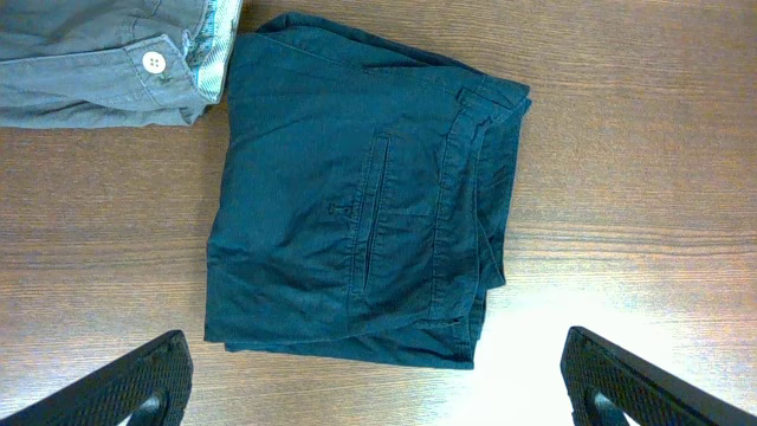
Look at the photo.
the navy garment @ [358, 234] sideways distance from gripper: left 1.7 centimeters
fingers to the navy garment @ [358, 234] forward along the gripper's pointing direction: 21.4 centimeters
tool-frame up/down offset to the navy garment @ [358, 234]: down 8.8 centimeters
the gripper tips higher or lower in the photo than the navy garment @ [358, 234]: lower
